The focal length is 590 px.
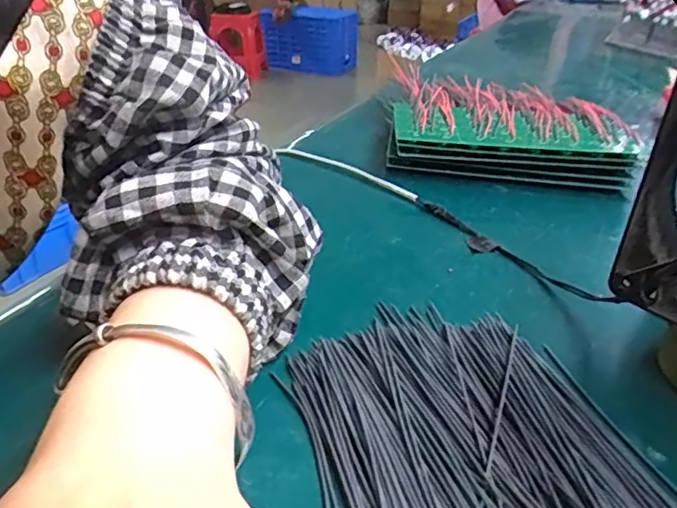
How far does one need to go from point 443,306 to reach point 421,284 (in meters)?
0.024

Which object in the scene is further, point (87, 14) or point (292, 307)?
point (292, 307)

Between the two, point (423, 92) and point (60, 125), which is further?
point (423, 92)

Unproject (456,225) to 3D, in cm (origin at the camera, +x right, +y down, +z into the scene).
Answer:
(7.9, -1.9, 39.3)

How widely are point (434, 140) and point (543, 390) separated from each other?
242 millimetres

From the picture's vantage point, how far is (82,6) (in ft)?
0.704

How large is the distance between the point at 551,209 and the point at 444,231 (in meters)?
0.096

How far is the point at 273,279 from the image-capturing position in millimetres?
243

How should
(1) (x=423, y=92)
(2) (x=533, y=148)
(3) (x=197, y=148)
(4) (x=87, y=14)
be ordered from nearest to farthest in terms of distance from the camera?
1. (4) (x=87, y=14)
2. (3) (x=197, y=148)
3. (2) (x=533, y=148)
4. (1) (x=423, y=92)

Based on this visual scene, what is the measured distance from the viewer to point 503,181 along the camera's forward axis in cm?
44.9

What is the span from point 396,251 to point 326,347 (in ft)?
0.357

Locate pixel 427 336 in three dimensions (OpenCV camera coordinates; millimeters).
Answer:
(43, 40, 285)

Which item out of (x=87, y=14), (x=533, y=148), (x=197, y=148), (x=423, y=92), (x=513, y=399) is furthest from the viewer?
(x=423, y=92)

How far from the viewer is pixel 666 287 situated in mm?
250

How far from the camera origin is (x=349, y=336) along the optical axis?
0.912 feet

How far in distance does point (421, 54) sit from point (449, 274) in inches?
80.48

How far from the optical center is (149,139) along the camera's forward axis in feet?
0.830

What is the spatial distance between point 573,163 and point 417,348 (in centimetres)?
23.4

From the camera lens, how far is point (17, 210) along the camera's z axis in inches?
8.86

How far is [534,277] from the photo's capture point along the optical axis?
33.7 cm

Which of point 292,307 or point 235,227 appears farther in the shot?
point 292,307

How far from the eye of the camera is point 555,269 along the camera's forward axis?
35.9 cm

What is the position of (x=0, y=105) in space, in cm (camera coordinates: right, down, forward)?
(-11.7, -5.1, 20.2)
